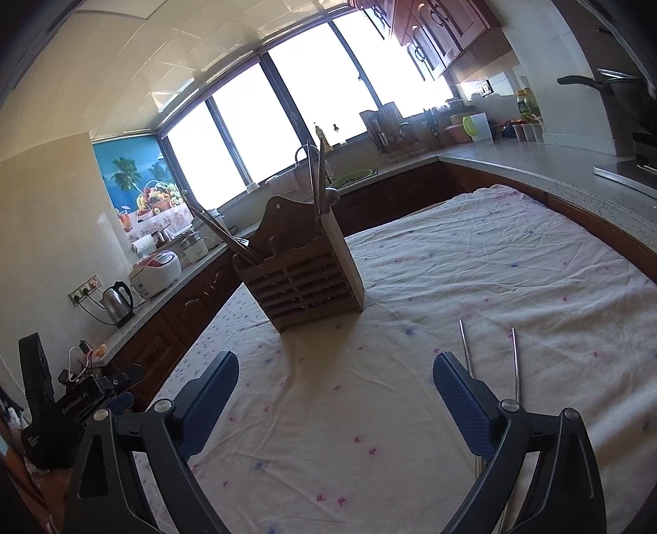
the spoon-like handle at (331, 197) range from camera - 346 millimeters
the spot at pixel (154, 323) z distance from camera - 961 millimeters
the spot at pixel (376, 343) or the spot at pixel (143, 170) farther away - the spot at pixel (143, 170)
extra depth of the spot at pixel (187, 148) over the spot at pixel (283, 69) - 436 millimeters
